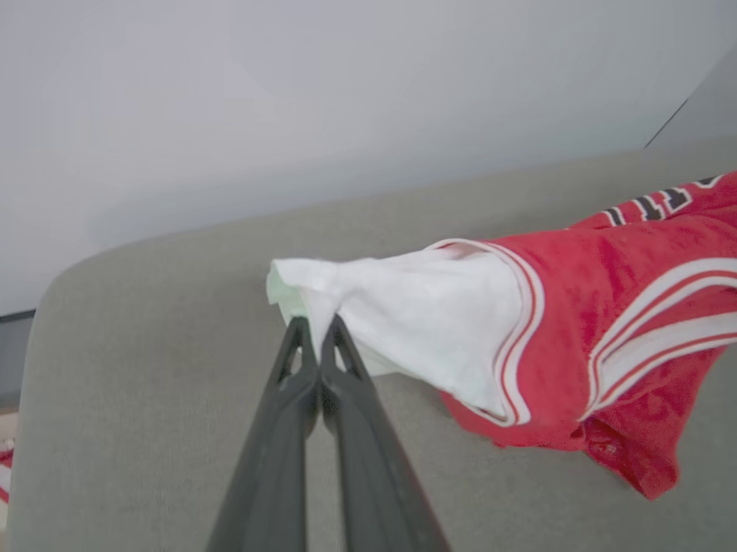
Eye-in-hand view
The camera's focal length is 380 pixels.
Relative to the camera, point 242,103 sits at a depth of 0.419 metres.
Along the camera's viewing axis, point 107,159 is 0.429 metres out.
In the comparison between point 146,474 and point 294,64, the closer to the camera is point 146,474.
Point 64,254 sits 0.568 metres from the camera.
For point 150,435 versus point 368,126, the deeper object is point 368,126.
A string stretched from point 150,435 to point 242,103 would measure 0.368 metres.
